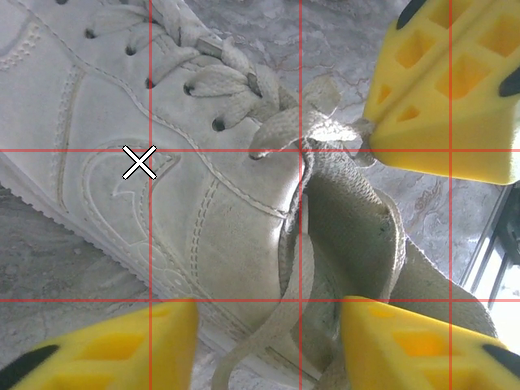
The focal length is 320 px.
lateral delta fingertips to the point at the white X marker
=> From here, 1.5 inches to the left.
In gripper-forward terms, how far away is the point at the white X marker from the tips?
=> Still 0.9 inches.
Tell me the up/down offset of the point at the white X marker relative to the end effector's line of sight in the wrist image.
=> Nudge it 1.5 inches up.
